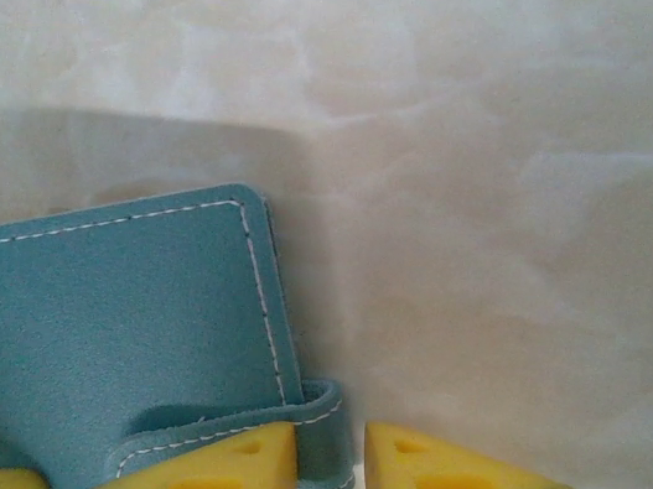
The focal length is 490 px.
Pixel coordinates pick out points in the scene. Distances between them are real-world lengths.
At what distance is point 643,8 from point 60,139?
117 mm

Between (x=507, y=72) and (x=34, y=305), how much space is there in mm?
104

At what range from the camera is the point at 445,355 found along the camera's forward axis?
9.0 cm

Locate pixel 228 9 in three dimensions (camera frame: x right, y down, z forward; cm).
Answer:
(-1.8, -4.4, 9.2)

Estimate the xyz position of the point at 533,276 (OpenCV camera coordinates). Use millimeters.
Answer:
(35, 5, 81)

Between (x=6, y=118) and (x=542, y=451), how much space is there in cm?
14.1

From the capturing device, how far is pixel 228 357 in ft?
0.32

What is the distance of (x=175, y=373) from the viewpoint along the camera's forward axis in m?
0.10

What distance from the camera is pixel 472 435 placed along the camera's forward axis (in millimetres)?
91

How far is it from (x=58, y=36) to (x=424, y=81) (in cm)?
8.3

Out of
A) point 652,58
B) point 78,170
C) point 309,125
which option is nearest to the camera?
point 652,58

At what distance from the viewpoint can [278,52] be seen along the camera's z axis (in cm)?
9.0

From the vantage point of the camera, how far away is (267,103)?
93 mm

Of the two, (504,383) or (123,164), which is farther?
(123,164)

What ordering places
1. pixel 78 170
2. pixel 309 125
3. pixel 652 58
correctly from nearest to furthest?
pixel 652 58
pixel 309 125
pixel 78 170

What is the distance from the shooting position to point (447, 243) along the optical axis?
0.09m

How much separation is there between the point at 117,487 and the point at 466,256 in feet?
0.21

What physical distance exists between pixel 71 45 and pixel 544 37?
0.316ft

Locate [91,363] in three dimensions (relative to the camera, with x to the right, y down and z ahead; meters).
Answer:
(-0.051, 0.026, 0.105)

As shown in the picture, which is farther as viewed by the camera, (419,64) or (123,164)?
(123,164)

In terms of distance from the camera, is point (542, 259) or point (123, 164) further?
point (123, 164)

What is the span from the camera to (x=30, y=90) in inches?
4.55

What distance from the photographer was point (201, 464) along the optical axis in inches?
2.81
